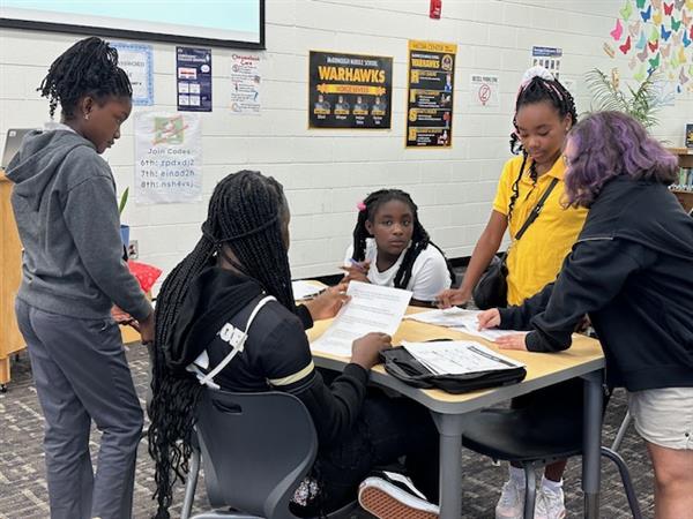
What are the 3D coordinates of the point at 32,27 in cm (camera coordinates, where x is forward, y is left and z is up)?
(401, 164, 121)

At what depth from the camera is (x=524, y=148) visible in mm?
2445

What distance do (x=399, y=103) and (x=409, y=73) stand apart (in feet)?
0.79

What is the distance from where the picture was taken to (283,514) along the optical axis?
164 cm

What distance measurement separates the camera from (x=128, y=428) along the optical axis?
82.7 inches

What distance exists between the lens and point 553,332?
1984mm

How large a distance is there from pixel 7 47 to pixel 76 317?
2.58 meters

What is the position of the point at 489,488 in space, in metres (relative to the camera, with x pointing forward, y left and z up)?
(2.73, -0.51, -0.82)

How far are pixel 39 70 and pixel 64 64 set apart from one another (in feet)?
7.54

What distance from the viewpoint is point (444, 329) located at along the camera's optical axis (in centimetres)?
228

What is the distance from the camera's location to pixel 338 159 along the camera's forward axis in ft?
17.9

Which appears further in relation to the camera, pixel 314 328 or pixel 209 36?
pixel 209 36

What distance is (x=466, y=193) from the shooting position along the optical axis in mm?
6328

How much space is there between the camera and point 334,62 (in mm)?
5312

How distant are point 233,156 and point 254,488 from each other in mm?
3515

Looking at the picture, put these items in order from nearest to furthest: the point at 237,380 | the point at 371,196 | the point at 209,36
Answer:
the point at 237,380
the point at 371,196
the point at 209,36

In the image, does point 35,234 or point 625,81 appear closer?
point 35,234

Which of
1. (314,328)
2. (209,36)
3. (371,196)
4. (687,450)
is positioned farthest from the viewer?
(209,36)

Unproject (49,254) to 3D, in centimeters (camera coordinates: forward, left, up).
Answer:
(197, 76, 1)

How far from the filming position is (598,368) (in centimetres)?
200

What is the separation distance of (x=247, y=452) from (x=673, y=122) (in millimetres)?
7481

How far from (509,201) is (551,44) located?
459cm

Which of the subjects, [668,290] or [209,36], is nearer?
[668,290]
